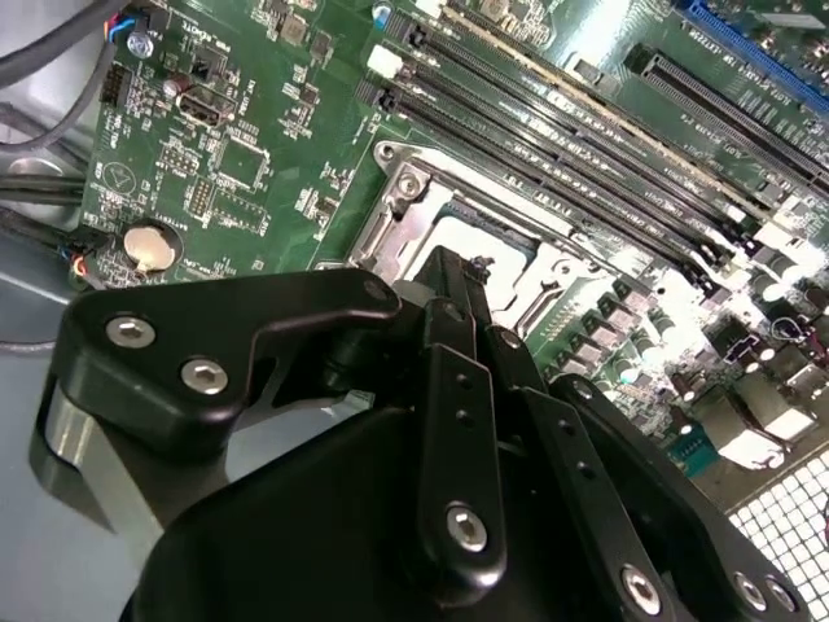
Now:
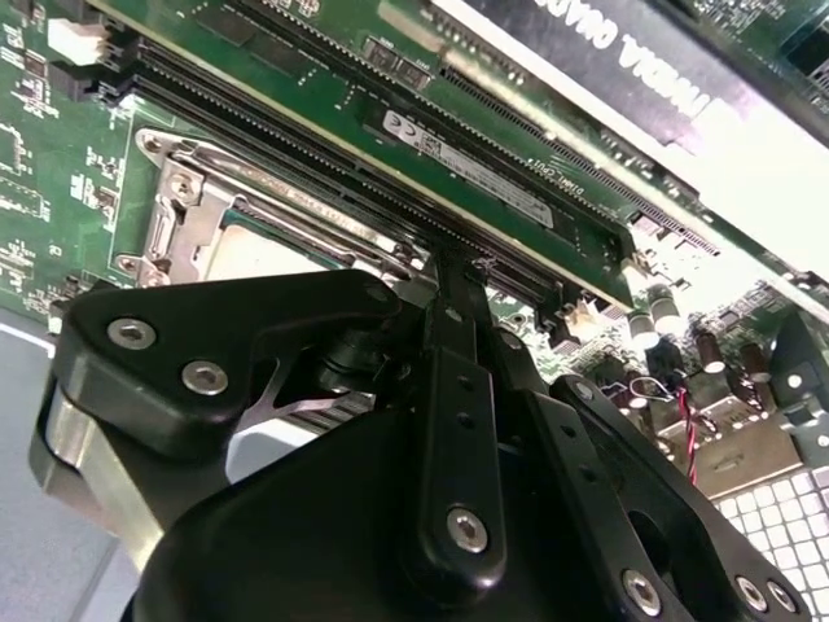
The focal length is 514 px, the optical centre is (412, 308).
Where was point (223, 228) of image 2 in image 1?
[435, 222]
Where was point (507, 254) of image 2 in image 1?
[666, 224]
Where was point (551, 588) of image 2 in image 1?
on the gripper
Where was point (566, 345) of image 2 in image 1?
[721, 294]
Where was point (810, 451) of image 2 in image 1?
out of view
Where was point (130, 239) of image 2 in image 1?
[333, 246]
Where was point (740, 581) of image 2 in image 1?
on the gripper
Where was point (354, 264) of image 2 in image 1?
[539, 247]
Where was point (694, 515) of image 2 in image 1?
on the gripper
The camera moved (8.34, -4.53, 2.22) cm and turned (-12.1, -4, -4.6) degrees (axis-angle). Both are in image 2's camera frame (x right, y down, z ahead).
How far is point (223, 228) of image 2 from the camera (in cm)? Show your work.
Same point in image 1: (435, 222)
Lens distortion: small
With the camera's turn undone = (435, 222) rotated by (12.1, 4, 4.6) degrees = (486, 107)
Disparity in x = 486 - 223 = 263 px
Pixels from centre = 486 - 412 = 74 px
Depth = (focal length * move right - pixels from centre * move ahead) / disparity = (514 * 8.34 - 74 * 2.22) / 263 = (4286.76 - 164.28) / 263 = 4122.48 / 263 = 15.7 cm
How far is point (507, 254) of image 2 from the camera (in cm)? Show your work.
Same point in image 1: (666, 224)
Lens distortion: small
With the camera's turn undone = (666, 224) rotated by (12.1, 4, 4.6) degrees = (740, 126)
Disparity in x = 740 - 507 = 233 px
Pixels from centre = 740 - 412 = 328 px
Depth = (focal length * move right - pixels from centre * move ahead) / disparity = (514 * 8.34 - 328 * 2.22) / 233 = (4286.76 - 728.16) / 233 = 3558.6 / 233 = 15.3 cm
